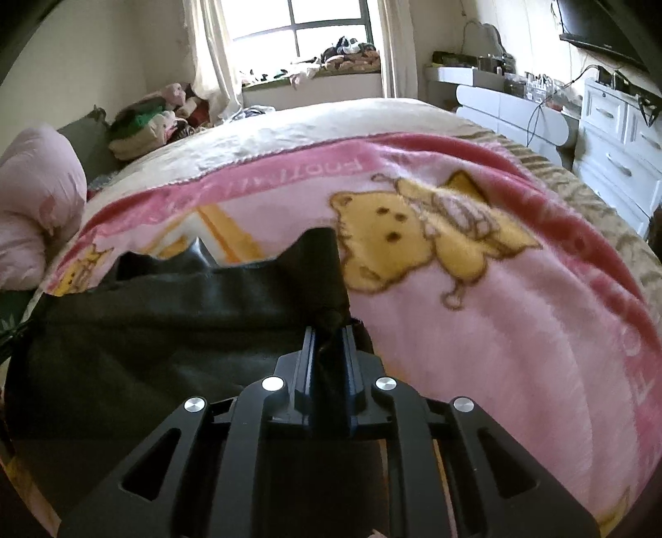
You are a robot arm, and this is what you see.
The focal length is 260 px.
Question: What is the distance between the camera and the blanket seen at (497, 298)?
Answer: Roughly 0.159m

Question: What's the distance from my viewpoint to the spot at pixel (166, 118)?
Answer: Roughly 1.380m

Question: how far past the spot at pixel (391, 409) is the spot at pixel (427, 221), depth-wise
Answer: Roughly 0.175m

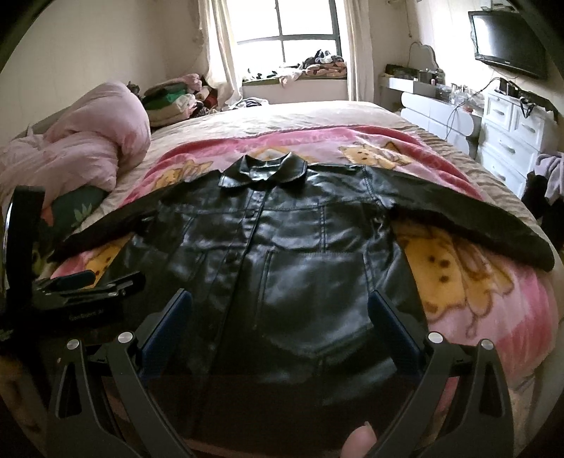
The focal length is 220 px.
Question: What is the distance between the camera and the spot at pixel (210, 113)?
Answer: Roughly 2.051m

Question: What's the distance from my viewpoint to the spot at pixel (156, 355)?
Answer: Roughly 0.067m

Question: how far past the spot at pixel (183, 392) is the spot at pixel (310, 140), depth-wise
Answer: Roughly 0.530m

